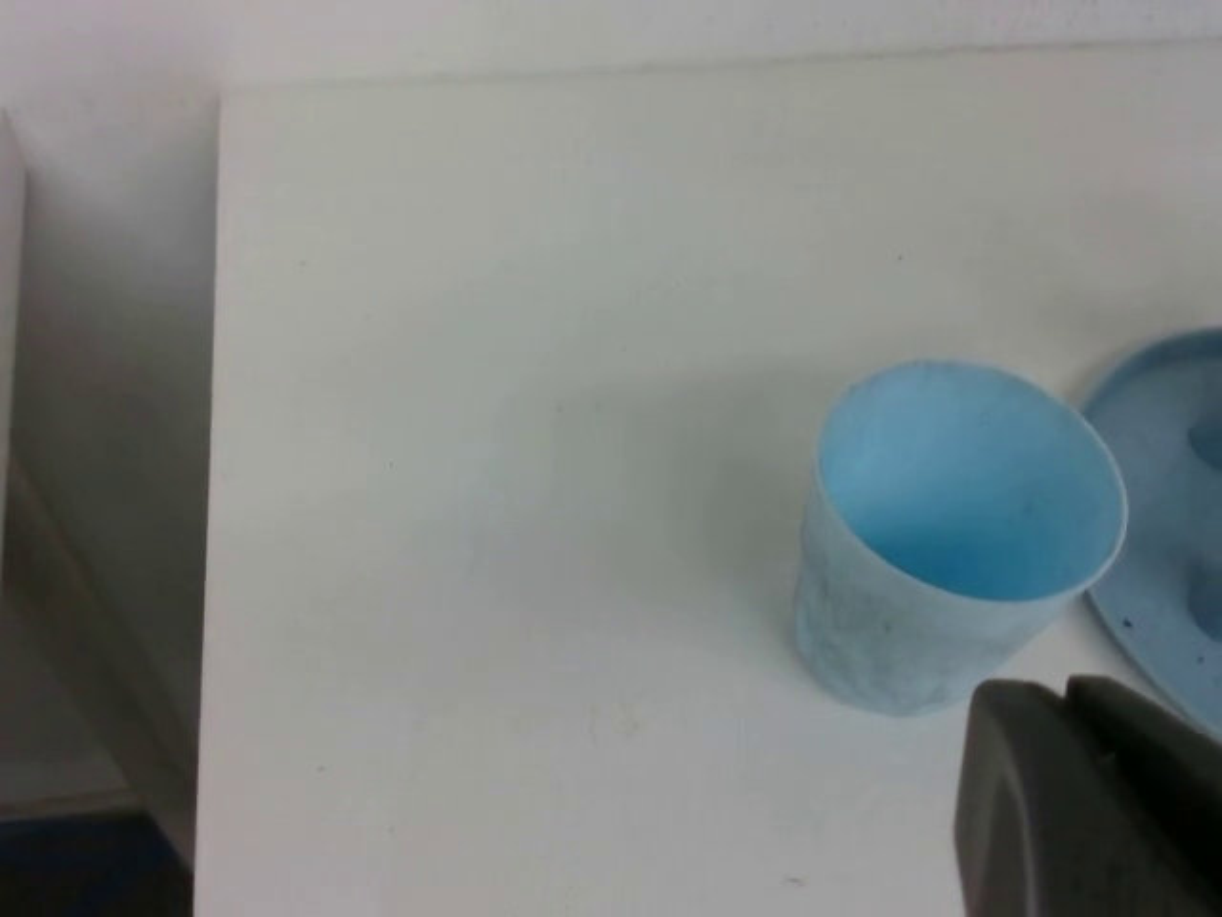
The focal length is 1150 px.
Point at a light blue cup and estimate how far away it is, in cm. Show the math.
Position in the image: (953, 533)
Edge pixels: (929, 712), (993, 368)
Size in pixels = sqrt((993 - 929)**2 + (712 - 368)**2) = 350 px
Actual size ~ 10.9 cm
Depth = focal length * actual size / size in pixels = 1150 * 10.9 / 350 = 35.8 cm
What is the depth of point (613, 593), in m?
0.393
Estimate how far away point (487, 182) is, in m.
0.521
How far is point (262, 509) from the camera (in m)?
0.404
